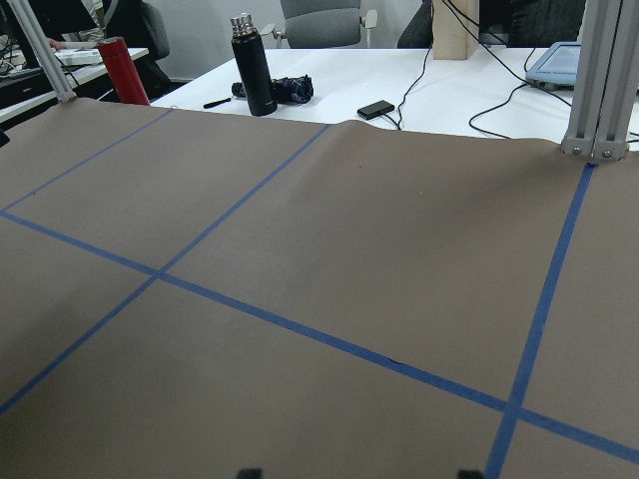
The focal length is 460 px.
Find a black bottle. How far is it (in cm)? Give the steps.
Position in the image: (247, 45)
Edge pixels: (239, 68), (266, 60)
Apparent span = √((266 − 239)² + (68 − 60)²) = 28 px
Physical span ≈ 6.6 cm
Depth = focal length × physical span ÷ apparent span = 460 × 6.6 ÷ 28 = 108.4 cm
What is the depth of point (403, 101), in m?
1.065
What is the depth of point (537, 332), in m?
0.388
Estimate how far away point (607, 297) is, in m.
0.403
